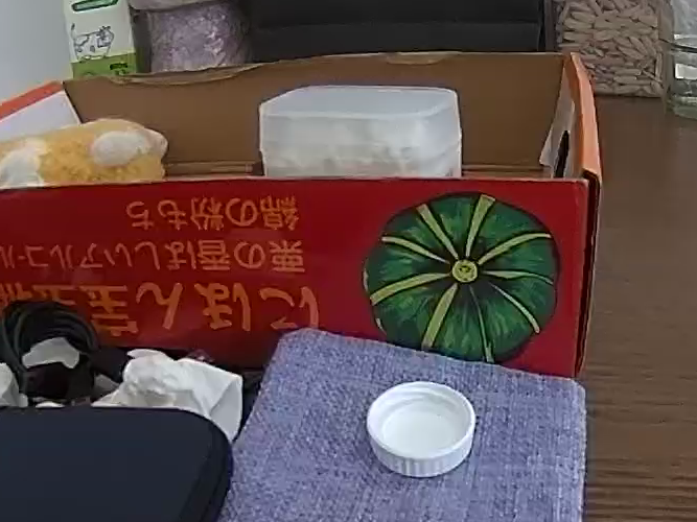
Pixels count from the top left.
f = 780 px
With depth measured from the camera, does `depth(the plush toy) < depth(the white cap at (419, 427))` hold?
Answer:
no
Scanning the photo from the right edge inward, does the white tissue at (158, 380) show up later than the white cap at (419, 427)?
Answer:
yes
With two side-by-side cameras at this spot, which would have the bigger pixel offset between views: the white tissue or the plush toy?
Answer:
the white tissue
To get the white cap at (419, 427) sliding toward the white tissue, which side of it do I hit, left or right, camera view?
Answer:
right
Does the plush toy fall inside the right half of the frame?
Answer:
no
